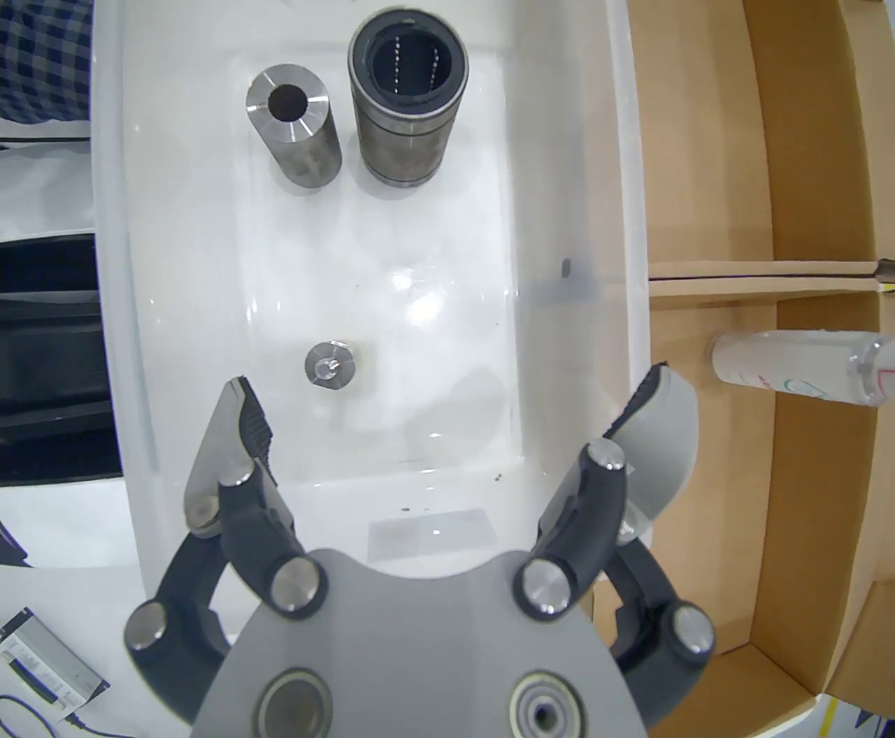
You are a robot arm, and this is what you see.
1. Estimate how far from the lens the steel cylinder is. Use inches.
roughly 5.9 inches
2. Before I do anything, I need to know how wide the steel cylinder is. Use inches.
roughly 1.4 inches
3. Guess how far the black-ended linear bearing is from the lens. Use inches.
roughly 5.4 inches
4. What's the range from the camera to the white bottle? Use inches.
roughly 7.2 inches
